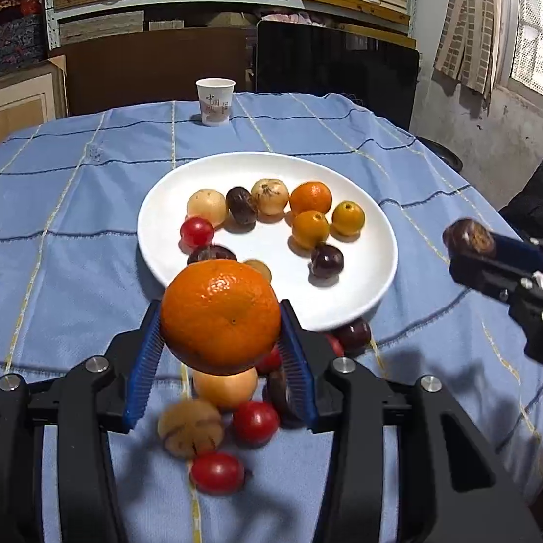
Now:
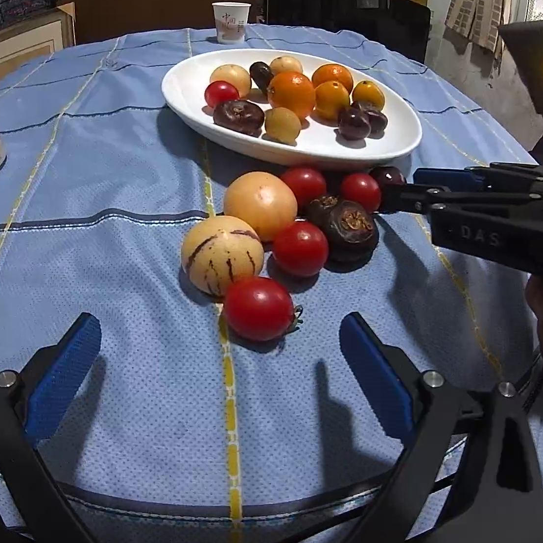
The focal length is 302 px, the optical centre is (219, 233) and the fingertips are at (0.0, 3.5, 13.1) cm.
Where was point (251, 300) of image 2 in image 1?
[211, 472]
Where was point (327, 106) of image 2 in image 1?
[304, 236]
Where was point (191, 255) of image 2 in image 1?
[165, 434]
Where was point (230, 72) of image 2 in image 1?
[206, 201]
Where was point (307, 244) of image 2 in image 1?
[259, 424]
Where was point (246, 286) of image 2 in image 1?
[208, 460]
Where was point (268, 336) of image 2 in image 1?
[224, 491]
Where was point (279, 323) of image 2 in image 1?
[232, 486]
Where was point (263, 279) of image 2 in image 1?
[221, 455]
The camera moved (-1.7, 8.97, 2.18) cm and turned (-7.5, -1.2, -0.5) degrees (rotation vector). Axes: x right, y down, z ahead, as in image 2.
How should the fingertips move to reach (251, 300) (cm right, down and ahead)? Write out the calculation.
Same point in image 1: (211, 472)
Lens distortion: too large to triangulate
Depth by eye: about 12.5 cm
Right of the camera = (x - centre x) * depth / focal length = (251 - 219) * 12.5 / 302 = 1.3 cm
Down from the camera = (y - centre y) * depth / focal length = (300 - 233) * 12.5 / 302 = 2.8 cm
Offset = (right, down, depth) - fingertips = (1.3, 2.8, 12.5) - (0.0, 3.5, 13.1) = (1.3, -0.7, -0.6) cm
Between the fingers? yes
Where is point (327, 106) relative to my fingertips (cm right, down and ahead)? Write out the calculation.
Same point in image 1: (304, 236)
Lens distortion: too large to triangulate
Depth by eye: about 25.1 cm
Right of the camera: about 10.1 cm
Down from the camera: about -11.9 cm
Offset = (right, down, depth) - fingertips = (10.1, -11.9, 25.1) - (0.0, 3.5, 13.1) = (10.1, -15.4, 12.0) cm
Between the fingers? no
